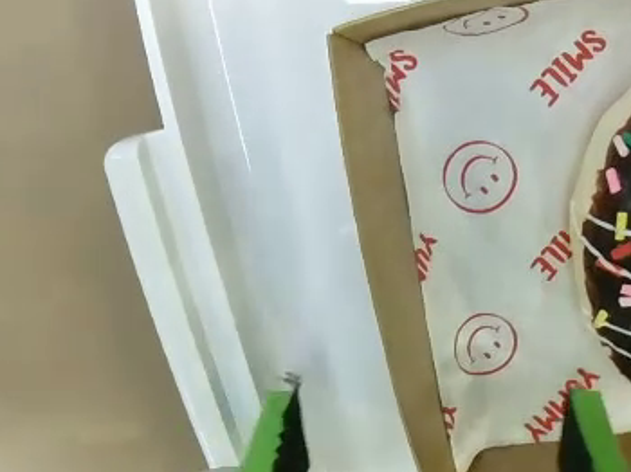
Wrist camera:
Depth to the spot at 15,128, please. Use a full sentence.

The spot at 15,128 lies at roughly 17.2 centimeters from the camera.

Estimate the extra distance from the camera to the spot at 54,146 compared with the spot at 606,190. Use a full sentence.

The front-to-back separation from the spot at 606,190 back to the spot at 54,146 is 5.0 centimeters.

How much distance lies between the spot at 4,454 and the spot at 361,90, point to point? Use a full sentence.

The segment joining the spot at 4,454 and the spot at 361,90 has a length of 18.3 centimeters.

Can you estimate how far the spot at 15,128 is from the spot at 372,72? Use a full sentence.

The Euclidean distance from the spot at 372,72 to the spot at 15,128 measures 10.3 centimeters.

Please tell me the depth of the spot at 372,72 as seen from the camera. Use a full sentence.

The camera sees the spot at 372,72 at a depth of 13.8 centimeters.

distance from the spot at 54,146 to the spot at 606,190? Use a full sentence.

The distance from the spot at 54,146 to the spot at 606,190 is 14.0 centimeters.

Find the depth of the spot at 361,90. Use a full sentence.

The spot at 361,90 appears at a camera distance of 13.4 centimeters.

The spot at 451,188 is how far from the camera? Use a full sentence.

As far as I can tell, the spot at 451,188 is 15.4 centimeters from the camera.

